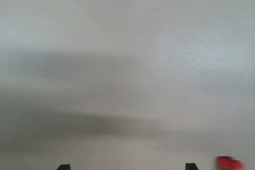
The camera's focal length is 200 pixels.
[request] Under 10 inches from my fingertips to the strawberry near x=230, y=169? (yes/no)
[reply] yes
